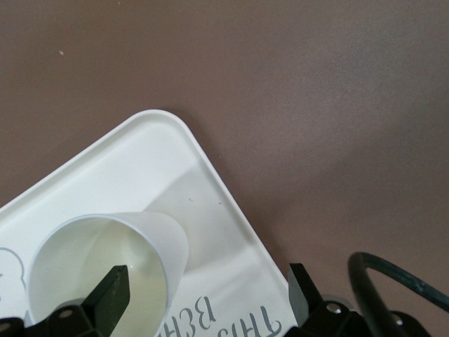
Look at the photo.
The off-center distance of the cup at (66, 280) from the gripper centerline is 86 mm left.
The cup at (66, 280) has a depth from the camera of 163 mm.
The straight-line distance between the gripper tips and the tray at (149, 165) is 97 mm.
In the gripper frame, the vertical correction needed to align with the cup at (66, 280) is 7 mm down.
